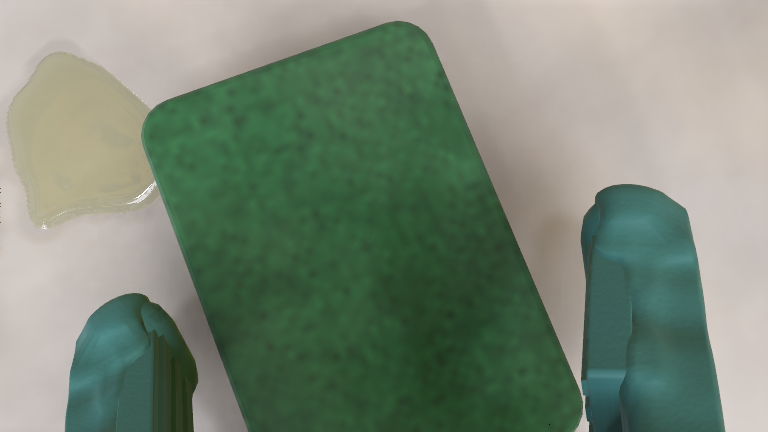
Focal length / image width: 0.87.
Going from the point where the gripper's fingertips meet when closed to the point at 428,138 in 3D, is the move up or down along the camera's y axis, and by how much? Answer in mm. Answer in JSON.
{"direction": "up", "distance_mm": 29}

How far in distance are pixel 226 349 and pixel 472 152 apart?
0.064 meters

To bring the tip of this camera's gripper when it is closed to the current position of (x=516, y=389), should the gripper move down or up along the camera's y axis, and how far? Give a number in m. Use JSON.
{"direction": "down", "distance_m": 0.022}

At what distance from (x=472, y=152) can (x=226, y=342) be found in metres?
0.063

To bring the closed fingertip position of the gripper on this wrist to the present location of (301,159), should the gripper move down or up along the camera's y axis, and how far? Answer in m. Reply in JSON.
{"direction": "up", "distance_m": 0.025}

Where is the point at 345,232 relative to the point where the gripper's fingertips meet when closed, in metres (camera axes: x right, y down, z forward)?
(-0.007, -0.010, 0.014)

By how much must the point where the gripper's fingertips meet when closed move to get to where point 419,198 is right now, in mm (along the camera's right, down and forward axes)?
(9, -17, 16)

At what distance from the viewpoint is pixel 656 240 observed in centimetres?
9.8

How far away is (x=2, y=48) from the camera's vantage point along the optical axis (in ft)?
0.552

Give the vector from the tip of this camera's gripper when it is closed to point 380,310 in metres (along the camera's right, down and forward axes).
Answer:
(0.001, 0.006, 0.013)

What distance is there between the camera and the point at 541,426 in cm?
13.4

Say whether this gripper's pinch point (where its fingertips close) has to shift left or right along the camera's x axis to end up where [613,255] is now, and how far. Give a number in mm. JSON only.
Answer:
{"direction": "right", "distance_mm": 35}

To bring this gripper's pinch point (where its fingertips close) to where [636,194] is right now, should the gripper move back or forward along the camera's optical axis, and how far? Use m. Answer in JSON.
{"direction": "back", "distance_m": 0.019}

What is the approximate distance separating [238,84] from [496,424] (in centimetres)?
8.7

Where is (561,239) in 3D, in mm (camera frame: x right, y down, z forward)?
(46, 6, 173)

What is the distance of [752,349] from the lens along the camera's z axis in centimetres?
17.3

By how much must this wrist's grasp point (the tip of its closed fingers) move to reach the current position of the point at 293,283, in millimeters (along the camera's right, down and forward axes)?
(-17, 0, 12)

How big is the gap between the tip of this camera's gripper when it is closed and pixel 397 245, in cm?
1.7

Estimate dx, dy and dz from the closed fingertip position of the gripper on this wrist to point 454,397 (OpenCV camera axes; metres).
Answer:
(0.015, 0.023, 0.011)

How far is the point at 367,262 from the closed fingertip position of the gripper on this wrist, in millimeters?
14
